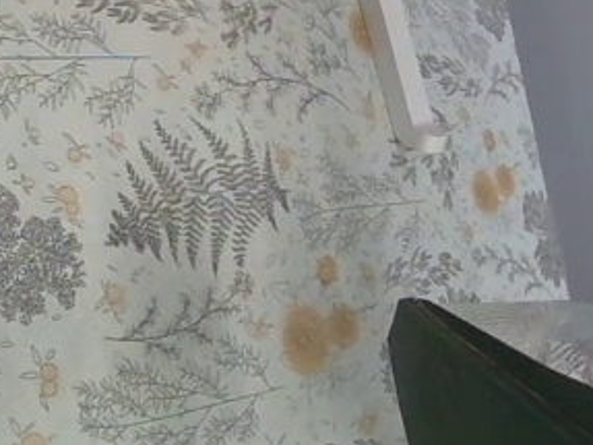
- Compute the depth of the spot at pixel [403, 381] in camera coordinates. Answer in millimetres.
- Approximately 147 millimeters
- Compute the depth of the spot at pixel [284, 13] in camera coordinates. Answer in millimetres.
- Approximately 650 millimeters
- Compute the depth of the spot at pixel [437, 67] in camera coordinates. Answer in millimetres.
- Approximately 790 millimeters
